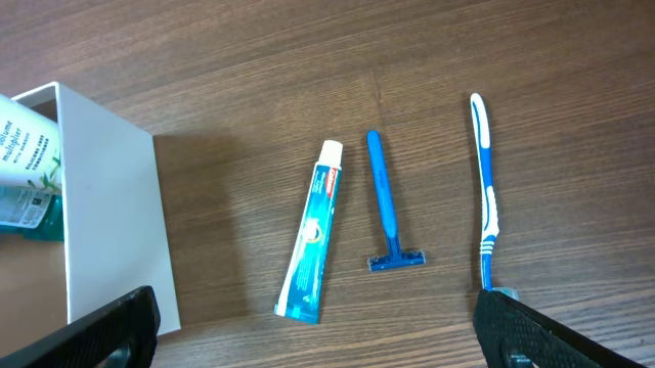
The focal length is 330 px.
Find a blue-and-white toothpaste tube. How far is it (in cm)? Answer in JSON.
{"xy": [297, 306], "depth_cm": 25.6}
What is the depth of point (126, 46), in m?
0.36
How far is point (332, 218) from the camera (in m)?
0.26
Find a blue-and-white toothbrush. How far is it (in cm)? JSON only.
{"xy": [478, 111], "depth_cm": 26.6}
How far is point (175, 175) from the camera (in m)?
0.31
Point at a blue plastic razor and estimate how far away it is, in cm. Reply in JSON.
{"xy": [399, 259], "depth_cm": 24.7}
